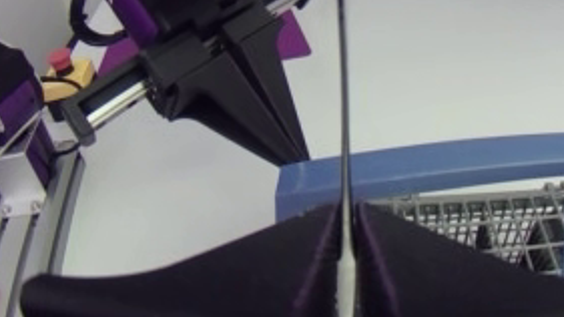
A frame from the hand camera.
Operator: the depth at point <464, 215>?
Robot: 25.1 centimetres
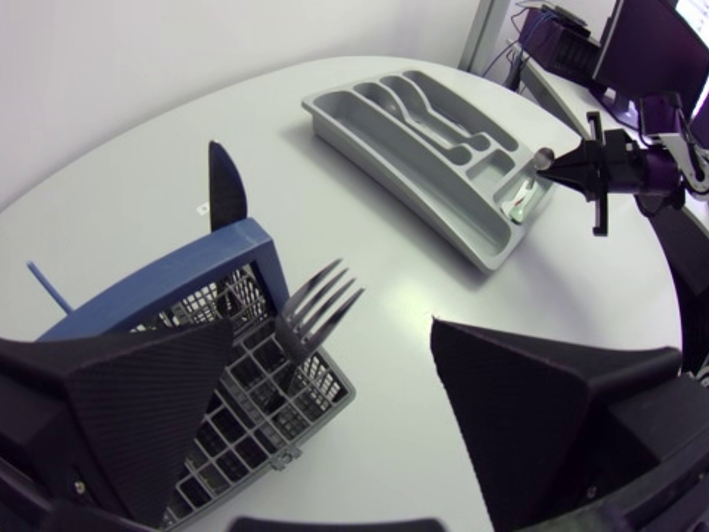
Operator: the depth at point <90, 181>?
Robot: 38.2 centimetres
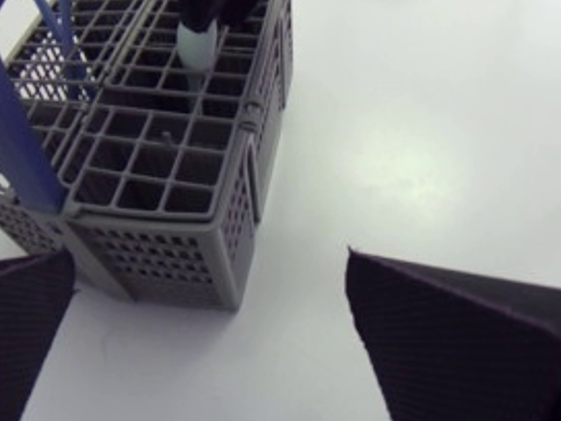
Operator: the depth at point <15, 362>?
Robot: 7.3 centimetres
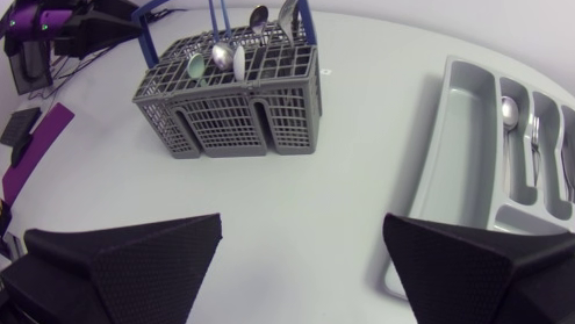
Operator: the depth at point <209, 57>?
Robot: 30.1 centimetres
